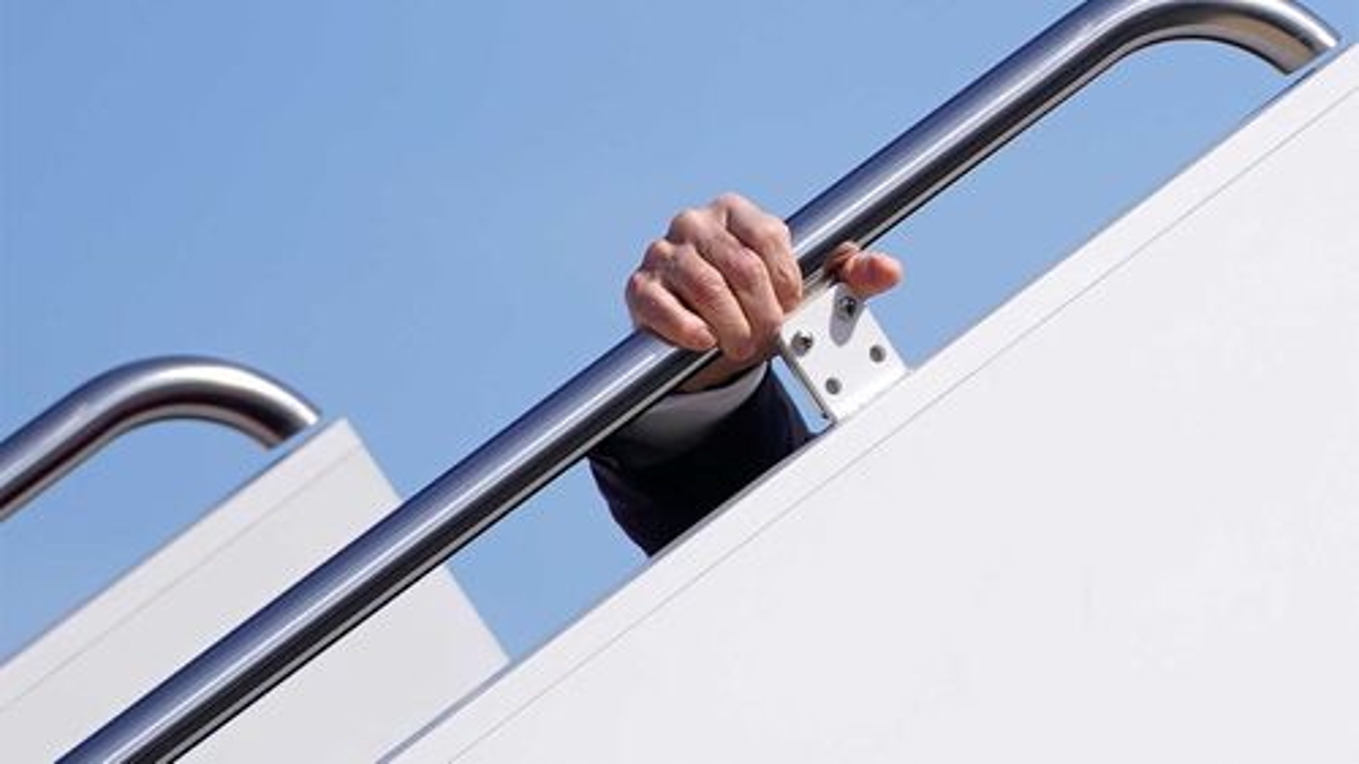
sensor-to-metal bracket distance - 7.8 ft
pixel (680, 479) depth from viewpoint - 9.0 ft
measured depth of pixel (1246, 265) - 7.6 ft
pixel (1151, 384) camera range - 7.6 ft
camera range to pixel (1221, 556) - 7.5 ft
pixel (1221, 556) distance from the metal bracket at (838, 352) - 0.9 ft
